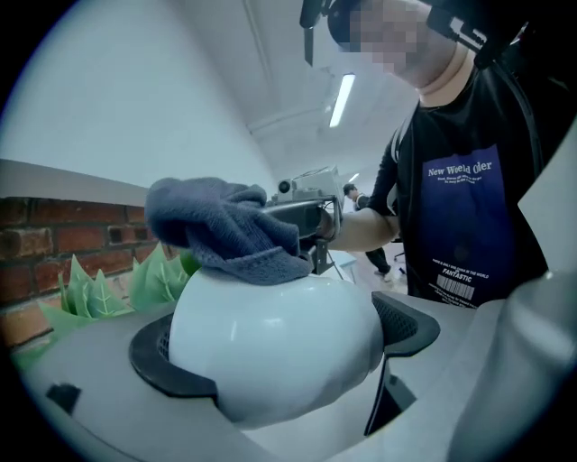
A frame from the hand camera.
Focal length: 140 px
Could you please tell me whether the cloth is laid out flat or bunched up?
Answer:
The cloth is bunched up.
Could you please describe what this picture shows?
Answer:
A bunched-up blue-grey cloth rests over a glossy white rounded object between black gripper jaws, with a person in a black printed shirt standing behind and green leaves beside a brick wall on the left.
Is the distance from the camera to point x=335, y=152 smaller than the distance from the camera to the point near x=270, y=347?
Answer:
no
How much more depth does point x=251, y=106 have than point x=391, y=315 in metres?
Answer:
1.51 metres
How far is the point near x=270, y=347 away from point x=335, y=152 in metres?
Answer:
4.02 metres
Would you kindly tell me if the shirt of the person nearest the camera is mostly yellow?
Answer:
No, the shirt is mostly black.
How far does point x=279, y=160 sit from point x=391, y=315 in metres?
Answer:
3.66 metres
